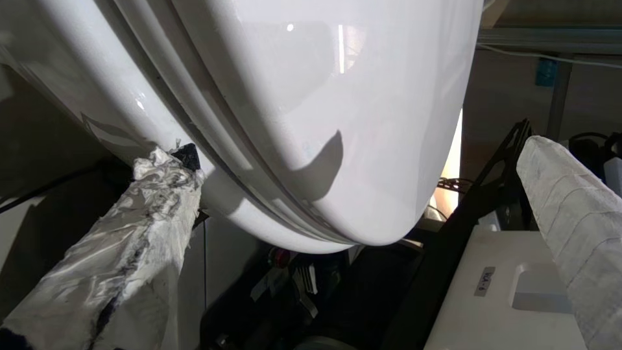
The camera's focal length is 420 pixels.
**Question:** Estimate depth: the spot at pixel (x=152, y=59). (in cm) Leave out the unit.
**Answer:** 11.6

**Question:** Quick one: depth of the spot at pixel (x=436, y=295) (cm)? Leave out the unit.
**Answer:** 38.9

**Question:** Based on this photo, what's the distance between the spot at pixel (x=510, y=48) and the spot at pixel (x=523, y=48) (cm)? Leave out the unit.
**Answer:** 3.7

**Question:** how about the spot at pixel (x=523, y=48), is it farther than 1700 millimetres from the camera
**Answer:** Nope

